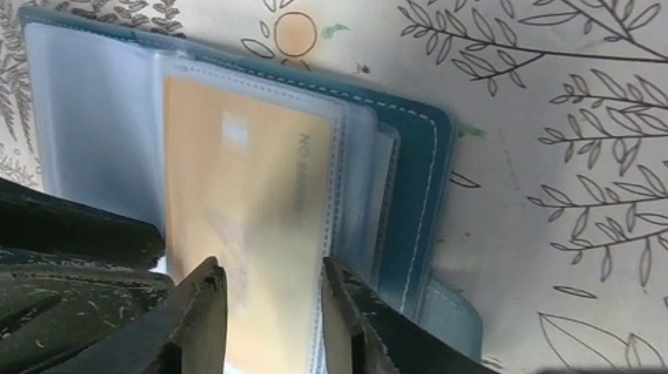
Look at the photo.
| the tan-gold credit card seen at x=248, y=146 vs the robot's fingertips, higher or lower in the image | higher |
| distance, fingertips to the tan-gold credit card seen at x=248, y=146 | 0.033 metres |
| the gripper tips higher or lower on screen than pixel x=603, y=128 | lower |
